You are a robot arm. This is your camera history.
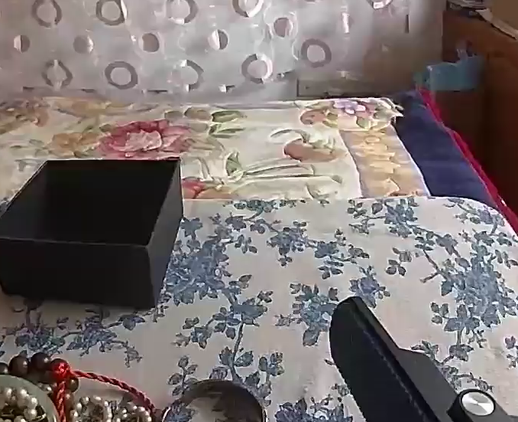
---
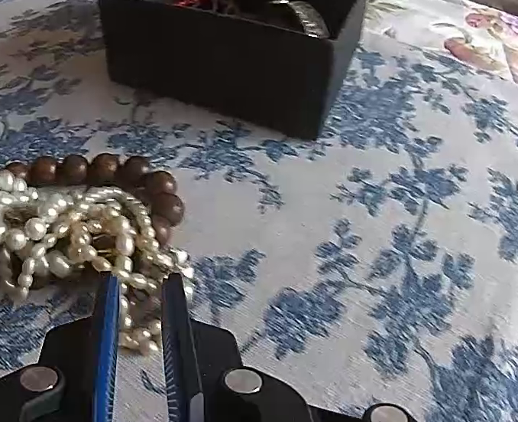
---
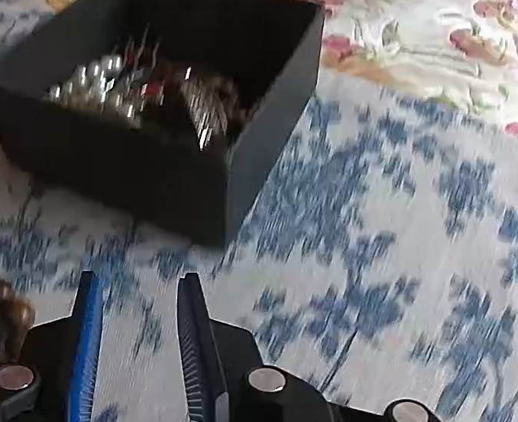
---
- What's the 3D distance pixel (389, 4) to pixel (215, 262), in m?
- Approx. 1.01 m
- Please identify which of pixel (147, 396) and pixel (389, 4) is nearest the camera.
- Pixel (147, 396)
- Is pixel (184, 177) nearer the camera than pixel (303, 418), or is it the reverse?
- Pixel (303, 418)
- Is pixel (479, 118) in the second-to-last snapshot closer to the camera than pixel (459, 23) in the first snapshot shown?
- Yes
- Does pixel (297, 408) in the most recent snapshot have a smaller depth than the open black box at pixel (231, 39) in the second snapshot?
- Yes
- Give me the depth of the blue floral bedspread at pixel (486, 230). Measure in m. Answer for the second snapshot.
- Approx. 0.21 m
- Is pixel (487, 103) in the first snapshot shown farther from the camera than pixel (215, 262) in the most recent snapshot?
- Yes
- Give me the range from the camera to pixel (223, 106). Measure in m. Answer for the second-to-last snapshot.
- Approx. 0.24 m
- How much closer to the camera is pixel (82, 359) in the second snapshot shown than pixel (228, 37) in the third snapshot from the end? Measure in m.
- 2.01 m
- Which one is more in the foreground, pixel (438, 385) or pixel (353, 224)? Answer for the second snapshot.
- Pixel (438, 385)
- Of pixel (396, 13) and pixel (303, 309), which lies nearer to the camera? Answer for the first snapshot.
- Pixel (303, 309)
